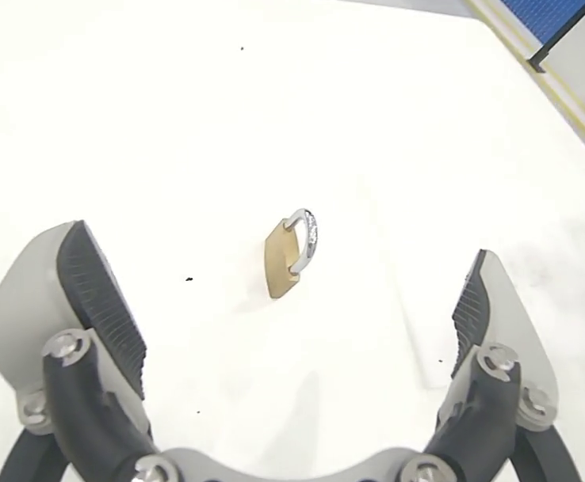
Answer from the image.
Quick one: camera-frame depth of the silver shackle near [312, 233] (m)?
0.25 meters
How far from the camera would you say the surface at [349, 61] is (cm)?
43 centimeters
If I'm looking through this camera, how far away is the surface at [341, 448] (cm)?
23 centimeters
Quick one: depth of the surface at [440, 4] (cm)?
260 centimeters
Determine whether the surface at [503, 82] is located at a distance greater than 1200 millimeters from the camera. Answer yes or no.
no
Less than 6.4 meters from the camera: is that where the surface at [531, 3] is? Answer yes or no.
yes
